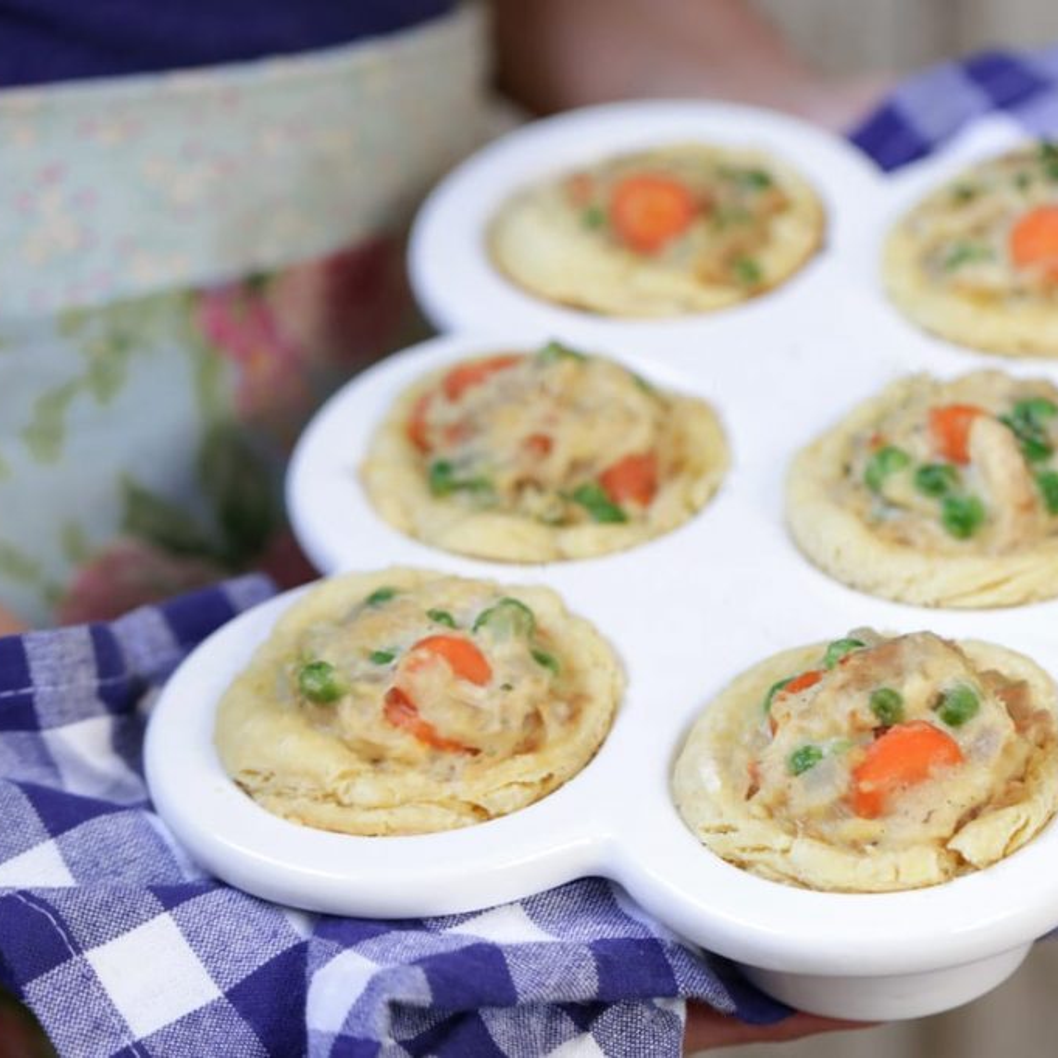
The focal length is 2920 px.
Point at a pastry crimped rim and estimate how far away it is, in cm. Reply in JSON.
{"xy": [371, 788], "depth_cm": 58.8}
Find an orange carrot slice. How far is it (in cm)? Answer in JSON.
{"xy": [900, 765], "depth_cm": 57.8}
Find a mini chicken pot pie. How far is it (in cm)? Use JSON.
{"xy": [416, 703], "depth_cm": 59.7}
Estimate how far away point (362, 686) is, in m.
0.602
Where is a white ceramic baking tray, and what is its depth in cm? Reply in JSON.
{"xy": [711, 611], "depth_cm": 64.5}
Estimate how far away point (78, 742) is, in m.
0.628
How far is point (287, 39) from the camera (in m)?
0.752
